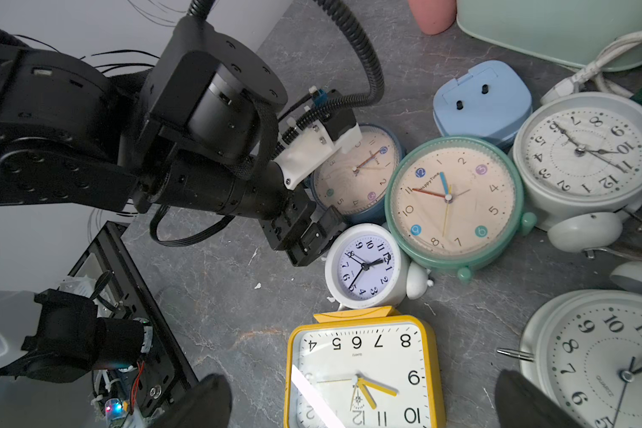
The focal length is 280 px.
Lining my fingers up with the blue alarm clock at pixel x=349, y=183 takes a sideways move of 0.7 inches to the left.
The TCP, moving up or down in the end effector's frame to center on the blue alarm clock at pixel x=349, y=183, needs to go 1.1 inches down.
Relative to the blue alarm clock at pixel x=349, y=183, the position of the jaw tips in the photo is lower.
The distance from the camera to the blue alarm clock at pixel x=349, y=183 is 13.9 inches.
